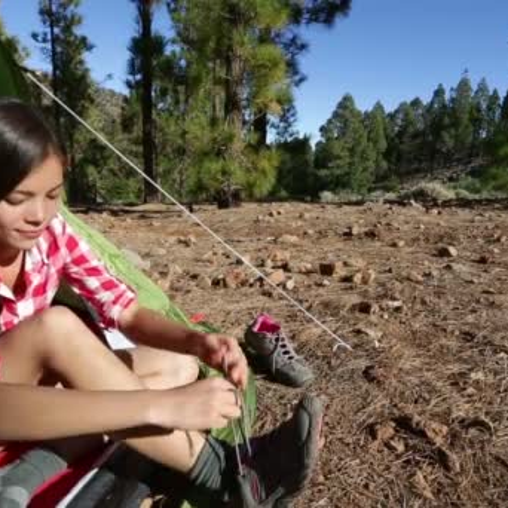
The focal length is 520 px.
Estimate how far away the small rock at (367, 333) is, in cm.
225.6
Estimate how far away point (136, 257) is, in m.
3.47
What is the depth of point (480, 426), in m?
1.61
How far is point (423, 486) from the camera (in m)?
1.42
